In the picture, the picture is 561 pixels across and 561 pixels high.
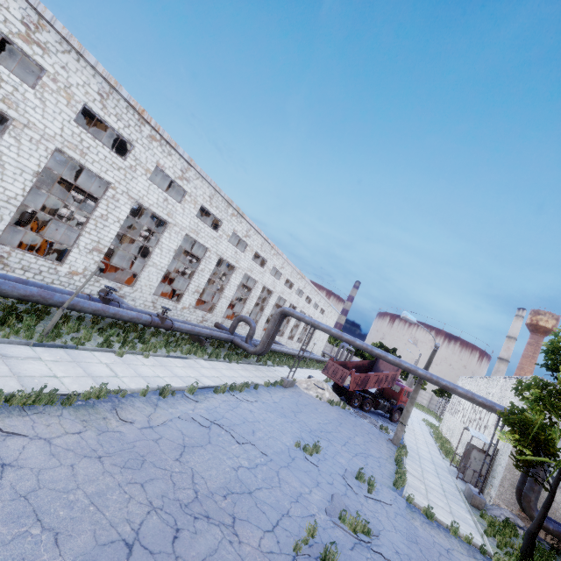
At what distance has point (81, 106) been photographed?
1341 cm

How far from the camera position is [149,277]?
1969 centimetres

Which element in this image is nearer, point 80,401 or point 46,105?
point 80,401

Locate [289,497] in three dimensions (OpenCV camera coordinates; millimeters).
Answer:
(258, 6085, 7867)

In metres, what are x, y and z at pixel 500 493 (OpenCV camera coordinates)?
(12.48, 12.13, 15.95)

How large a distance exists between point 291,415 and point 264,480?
7.00 m

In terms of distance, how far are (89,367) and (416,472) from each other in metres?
17.2

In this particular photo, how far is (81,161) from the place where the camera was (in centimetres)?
1412

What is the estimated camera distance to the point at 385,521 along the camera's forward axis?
9055 millimetres

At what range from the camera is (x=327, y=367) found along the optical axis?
26.1 meters

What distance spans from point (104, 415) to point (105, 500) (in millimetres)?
2801

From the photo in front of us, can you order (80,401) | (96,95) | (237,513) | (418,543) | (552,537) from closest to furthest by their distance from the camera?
(237,513) < (80,401) < (418,543) < (96,95) < (552,537)

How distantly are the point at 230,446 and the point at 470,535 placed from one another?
9532 mm

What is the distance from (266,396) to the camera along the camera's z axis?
1608cm

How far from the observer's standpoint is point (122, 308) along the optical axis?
14977 millimetres

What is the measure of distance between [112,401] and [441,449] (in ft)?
93.1

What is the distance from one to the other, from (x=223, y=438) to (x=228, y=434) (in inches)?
18.6

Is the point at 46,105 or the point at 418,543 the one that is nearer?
the point at 418,543

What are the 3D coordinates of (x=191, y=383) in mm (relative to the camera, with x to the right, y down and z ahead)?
(-4000, 4630, 12609)

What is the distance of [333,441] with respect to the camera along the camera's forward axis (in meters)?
14.1

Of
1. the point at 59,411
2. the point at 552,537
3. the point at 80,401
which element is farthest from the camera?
the point at 552,537

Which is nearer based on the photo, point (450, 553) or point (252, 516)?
point (252, 516)

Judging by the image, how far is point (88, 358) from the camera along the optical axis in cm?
1028
